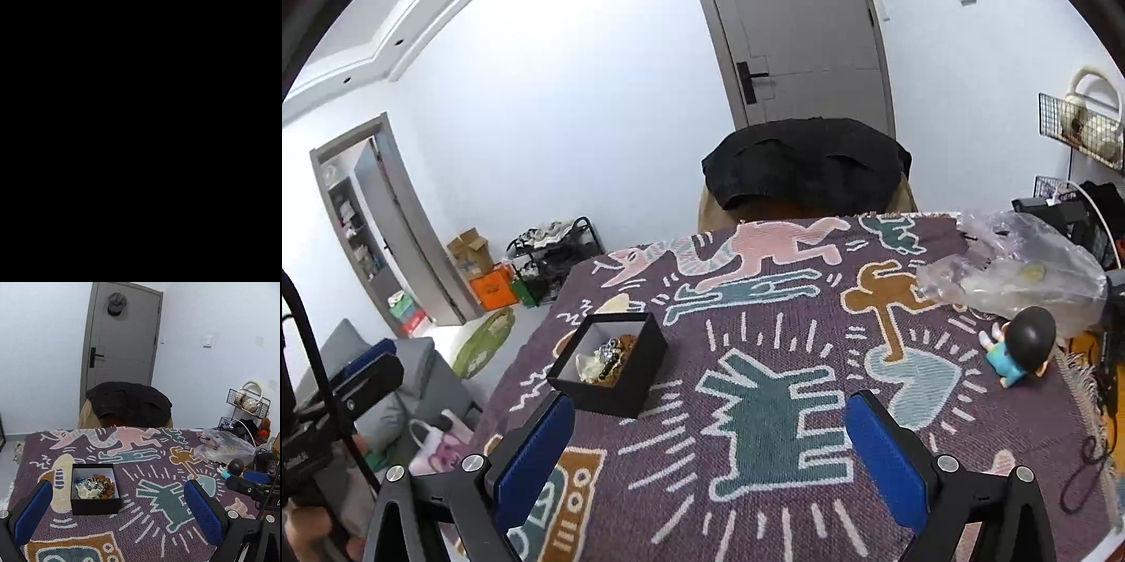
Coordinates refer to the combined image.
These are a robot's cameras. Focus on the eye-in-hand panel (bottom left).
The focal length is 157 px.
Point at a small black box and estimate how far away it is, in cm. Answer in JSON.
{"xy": [94, 503], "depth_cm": 29.5}
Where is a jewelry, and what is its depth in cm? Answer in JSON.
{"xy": [95, 486], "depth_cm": 35.3}
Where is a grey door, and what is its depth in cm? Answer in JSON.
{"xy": [121, 342], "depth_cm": 157.6}
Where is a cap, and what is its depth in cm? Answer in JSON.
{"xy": [116, 304], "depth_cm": 122.3}
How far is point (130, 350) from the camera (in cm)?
166.0
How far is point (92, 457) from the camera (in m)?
0.505
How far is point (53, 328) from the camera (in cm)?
129.0
